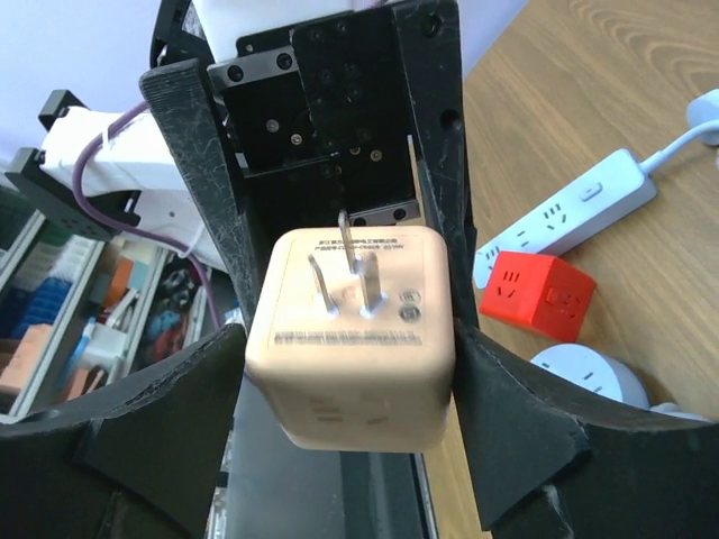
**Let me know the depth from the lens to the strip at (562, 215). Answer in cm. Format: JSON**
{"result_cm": 37.9}

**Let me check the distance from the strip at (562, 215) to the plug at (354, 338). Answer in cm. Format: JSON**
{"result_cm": 32.0}

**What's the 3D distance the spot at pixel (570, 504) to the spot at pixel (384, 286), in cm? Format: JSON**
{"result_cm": 7.5}

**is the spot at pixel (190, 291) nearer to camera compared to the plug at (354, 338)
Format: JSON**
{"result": false}

